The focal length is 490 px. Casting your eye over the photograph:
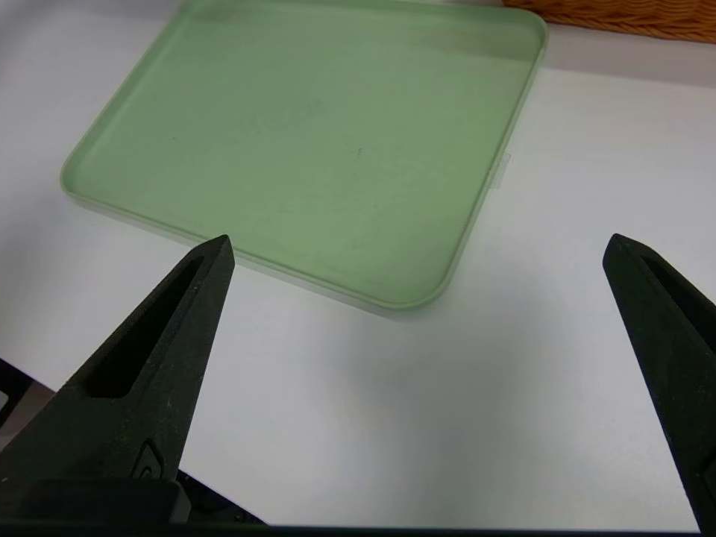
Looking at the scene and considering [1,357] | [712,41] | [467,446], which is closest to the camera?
[467,446]

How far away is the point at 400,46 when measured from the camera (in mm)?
412

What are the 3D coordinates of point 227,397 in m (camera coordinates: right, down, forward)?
(-0.087, 0.086, 0.324)

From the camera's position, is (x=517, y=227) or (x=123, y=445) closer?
(x=123, y=445)

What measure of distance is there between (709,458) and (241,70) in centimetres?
46.9

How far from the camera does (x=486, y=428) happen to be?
0.884 ft

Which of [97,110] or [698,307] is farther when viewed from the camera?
[97,110]

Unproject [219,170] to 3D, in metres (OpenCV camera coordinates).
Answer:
(-0.116, -0.082, 0.411)

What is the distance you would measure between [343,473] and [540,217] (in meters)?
0.202

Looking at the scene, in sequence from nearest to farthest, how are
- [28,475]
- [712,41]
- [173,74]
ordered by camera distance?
[28,475]
[712,41]
[173,74]

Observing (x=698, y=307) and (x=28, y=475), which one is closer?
(x=28, y=475)

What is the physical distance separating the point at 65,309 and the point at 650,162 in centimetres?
44.9

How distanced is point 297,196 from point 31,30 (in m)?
0.487

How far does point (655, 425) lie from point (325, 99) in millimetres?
334

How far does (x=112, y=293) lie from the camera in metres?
0.391

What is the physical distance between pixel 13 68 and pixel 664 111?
2.227ft

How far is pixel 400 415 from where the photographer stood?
28.6 cm

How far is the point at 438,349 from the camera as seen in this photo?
29.6 centimetres

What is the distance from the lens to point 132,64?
51.7 cm

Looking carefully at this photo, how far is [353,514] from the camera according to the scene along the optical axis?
271mm

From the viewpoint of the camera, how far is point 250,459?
0.302 metres

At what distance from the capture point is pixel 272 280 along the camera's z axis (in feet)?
1.156

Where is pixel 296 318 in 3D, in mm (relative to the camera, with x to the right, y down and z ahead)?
(-42, 35, 334)
